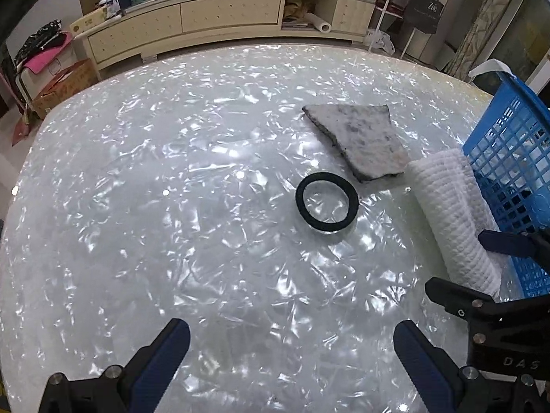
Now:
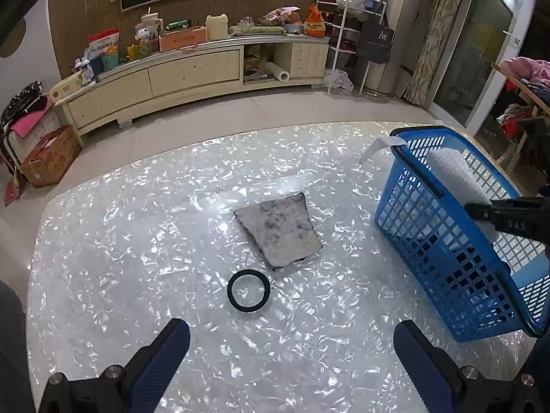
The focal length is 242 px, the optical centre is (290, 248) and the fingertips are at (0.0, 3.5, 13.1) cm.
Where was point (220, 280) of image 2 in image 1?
[283, 183]
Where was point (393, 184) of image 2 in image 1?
[494, 117]
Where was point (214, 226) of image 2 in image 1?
[274, 119]
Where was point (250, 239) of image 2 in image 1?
[326, 139]
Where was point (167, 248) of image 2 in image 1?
[205, 139]
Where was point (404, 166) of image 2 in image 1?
[515, 97]
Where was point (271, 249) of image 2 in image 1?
[356, 154]
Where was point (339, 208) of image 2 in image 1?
[422, 134]
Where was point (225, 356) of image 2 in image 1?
[285, 299]
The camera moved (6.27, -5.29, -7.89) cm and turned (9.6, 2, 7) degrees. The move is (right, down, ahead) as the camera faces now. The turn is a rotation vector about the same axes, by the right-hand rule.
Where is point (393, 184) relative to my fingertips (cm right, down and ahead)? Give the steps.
In image 1: (494, 117)
Lens distortion: too large to triangulate
Depth ≈ 25.3 cm
Right of the camera ≈ 11.8 cm
Down from the camera ≈ -7.4 cm
Offset = (right, down, depth) - fingertips = (11.8, -7.4, 25.3) - (0.0, 3.5, 13.1) = (11.8, -10.9, 12.2) cm
Is that point where the fingertips would close? no
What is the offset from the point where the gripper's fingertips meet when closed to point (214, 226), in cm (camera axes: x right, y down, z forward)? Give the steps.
In image 1: (274, 119)
Lens distortion: too large to triangulate
Depth ≈ 29.8 cm
Right of the camera ≈ -9.7 cm
Down from the camera ≈ -2.9 cm
Offset = (right, down, depth) - fingertips = (-9.7, -2.9, 29.8) - (0.0, 3.5, 13.1) = (-9.7, -6.4, 16.7) cm
Is that point where the fingertips would close? no
